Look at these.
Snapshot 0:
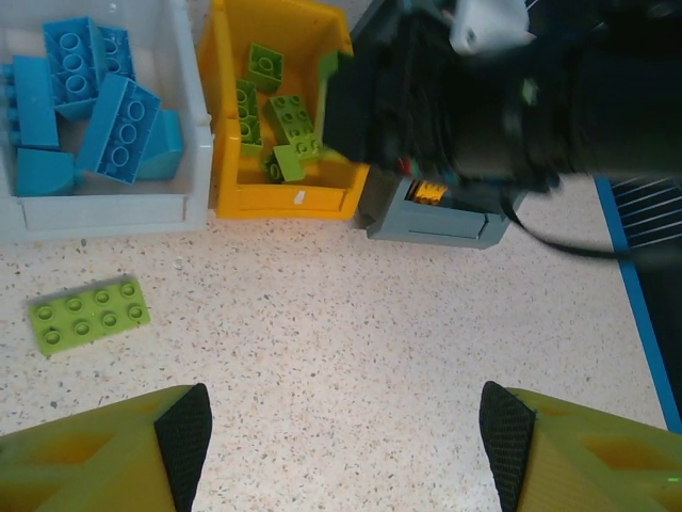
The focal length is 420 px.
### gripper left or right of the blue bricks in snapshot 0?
Right.

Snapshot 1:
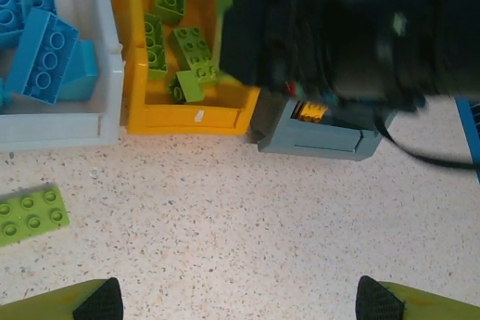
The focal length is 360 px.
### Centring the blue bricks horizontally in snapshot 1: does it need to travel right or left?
Right.

